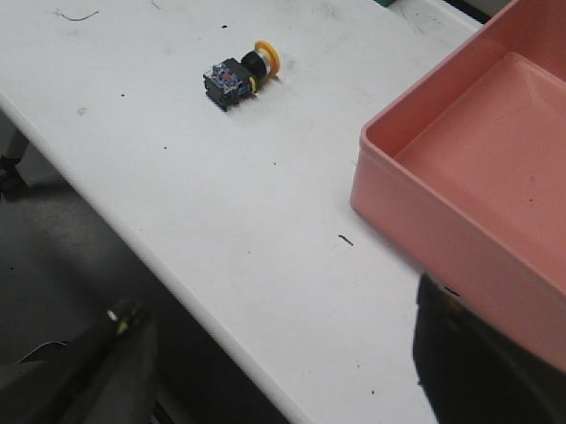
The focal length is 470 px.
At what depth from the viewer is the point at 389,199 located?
0.376 meters

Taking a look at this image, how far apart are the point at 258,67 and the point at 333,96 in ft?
0.284

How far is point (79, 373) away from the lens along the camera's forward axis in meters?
0.080

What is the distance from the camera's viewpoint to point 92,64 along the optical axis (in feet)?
1.620

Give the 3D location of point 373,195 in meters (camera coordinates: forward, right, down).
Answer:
(0.389, 0.075, -0.013)

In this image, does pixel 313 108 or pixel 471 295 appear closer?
pixel 471 295

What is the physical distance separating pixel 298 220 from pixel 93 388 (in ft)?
1.134

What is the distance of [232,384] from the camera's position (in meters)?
1.064

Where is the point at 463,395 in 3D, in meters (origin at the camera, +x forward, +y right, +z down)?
(0.091, 0.034, 0.035)

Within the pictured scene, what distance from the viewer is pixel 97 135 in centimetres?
45.1

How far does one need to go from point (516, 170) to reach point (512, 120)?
0.210 ft

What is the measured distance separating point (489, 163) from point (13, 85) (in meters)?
0.479

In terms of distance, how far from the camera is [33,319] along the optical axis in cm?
109.5

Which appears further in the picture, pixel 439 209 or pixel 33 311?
pixel 33 311

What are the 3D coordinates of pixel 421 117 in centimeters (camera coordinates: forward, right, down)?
(44.2, 12.9, -8.8)

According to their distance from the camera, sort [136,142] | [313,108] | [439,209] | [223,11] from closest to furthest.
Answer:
[439,209] < [136,142] < [313,108] < [223,11]

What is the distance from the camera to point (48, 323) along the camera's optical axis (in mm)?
1093

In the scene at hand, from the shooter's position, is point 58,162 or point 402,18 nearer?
point 58,162

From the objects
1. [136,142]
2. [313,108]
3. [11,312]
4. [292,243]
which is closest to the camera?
[292,243]

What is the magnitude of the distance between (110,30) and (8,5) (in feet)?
0.402

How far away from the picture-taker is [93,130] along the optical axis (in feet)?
1.485

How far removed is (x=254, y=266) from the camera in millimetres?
400

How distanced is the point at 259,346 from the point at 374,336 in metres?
0.092
